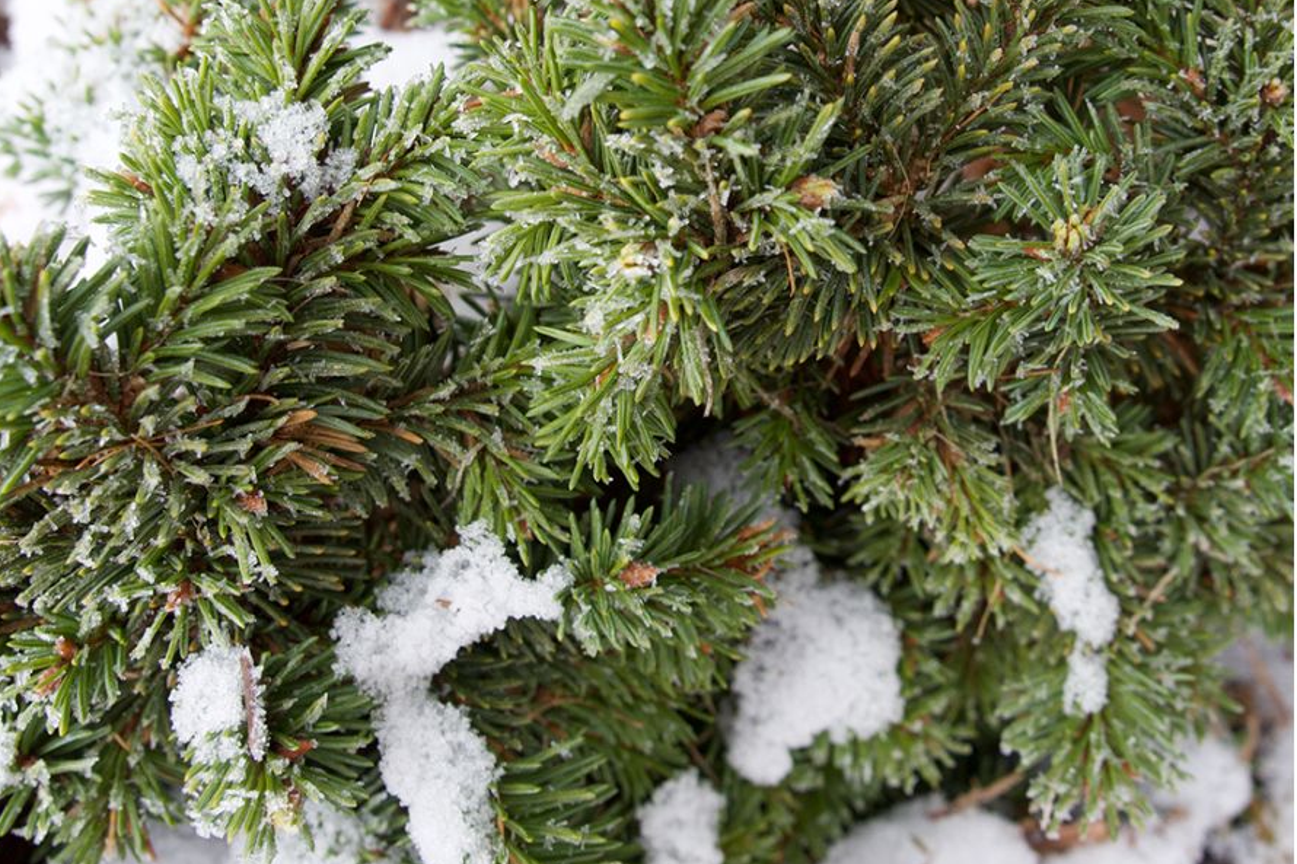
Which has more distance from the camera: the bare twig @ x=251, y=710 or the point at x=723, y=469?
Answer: The point at x=723, y=469 is more distant.
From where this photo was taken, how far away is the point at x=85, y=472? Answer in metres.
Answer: It's about 0.271 metres away.
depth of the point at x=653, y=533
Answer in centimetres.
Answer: 29.9 centimetres.
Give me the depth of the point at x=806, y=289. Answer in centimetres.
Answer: Approximately 27.7 centimetres.
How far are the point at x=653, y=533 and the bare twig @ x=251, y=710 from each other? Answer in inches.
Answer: Looks like 2.6 inches.
